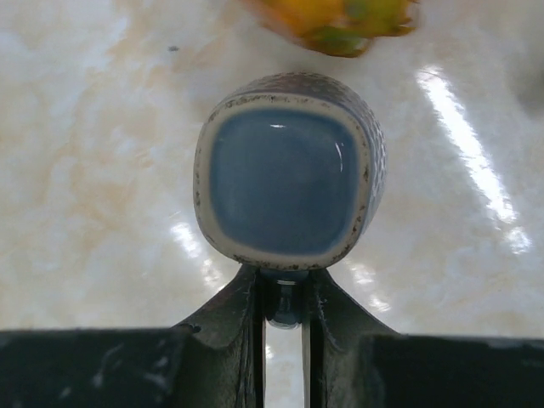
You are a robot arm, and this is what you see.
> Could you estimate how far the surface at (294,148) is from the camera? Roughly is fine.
Depth: 85 millimetres.
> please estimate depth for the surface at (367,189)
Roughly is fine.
Approximately 88 millimetres.
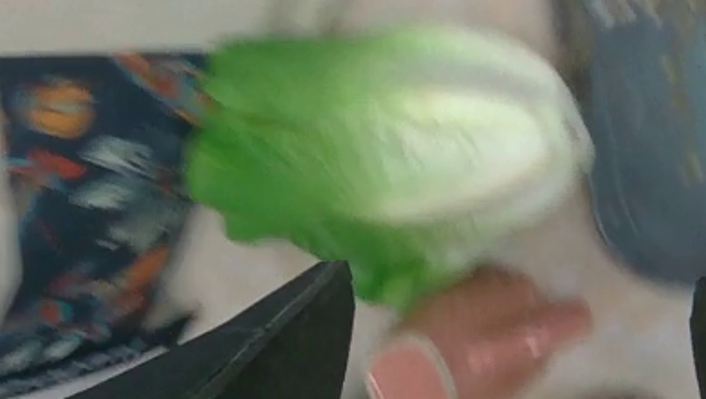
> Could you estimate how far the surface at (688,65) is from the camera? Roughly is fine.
Depth: 320 millimetres.
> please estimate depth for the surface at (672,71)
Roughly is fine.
Approximately 324 millimetres.
